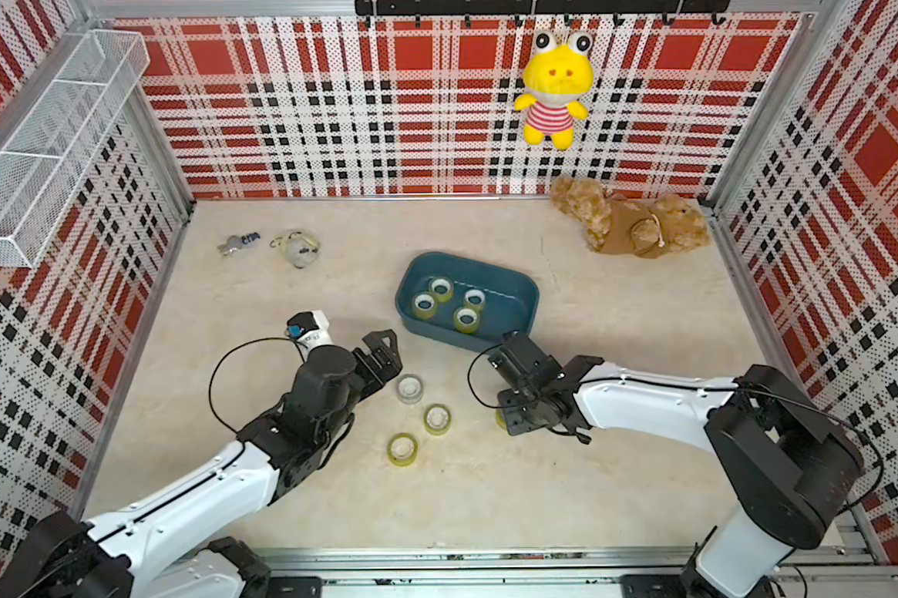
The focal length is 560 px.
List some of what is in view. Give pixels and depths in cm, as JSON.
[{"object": "yellow tape roll", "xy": [401, 451], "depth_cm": 89.0}, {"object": "brown plush bear toy", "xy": [665, 227], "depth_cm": 107.9}, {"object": "small metal blue keychain", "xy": [234, 244], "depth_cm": 113.2}]
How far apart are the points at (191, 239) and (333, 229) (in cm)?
29.6
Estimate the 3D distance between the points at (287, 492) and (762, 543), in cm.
48.3
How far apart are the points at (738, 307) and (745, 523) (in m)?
0.630
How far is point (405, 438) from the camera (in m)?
0.891
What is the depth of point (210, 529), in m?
0.521
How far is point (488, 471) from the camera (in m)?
0.872
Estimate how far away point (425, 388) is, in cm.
95.1
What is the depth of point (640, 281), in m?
1.109
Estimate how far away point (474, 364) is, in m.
0.797
